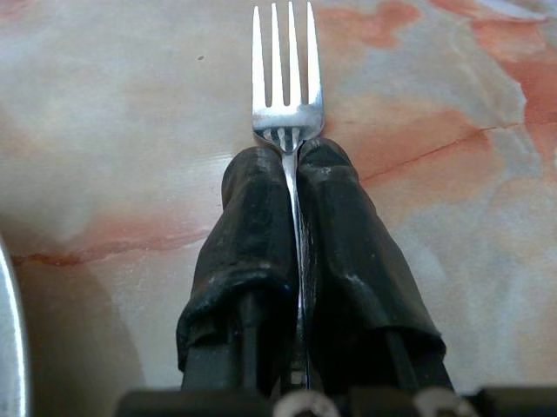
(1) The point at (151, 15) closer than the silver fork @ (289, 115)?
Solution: No.
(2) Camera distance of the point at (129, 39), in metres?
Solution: Around 0.138 metres.
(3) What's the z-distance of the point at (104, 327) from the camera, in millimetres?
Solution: Around 85 millimetres.
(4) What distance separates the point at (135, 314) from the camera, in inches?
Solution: Around 3.4 inches.
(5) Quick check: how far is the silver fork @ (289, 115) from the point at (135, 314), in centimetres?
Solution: Around 7.5 centimetres.
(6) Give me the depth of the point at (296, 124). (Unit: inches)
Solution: Around 4.5 inches.
